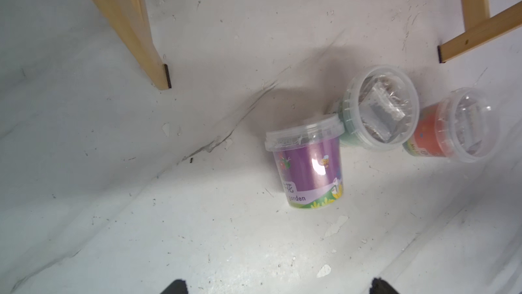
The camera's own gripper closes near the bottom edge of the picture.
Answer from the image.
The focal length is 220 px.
The gap from the gripper tips to the lid at (323, 127) is around 116 millimetres.
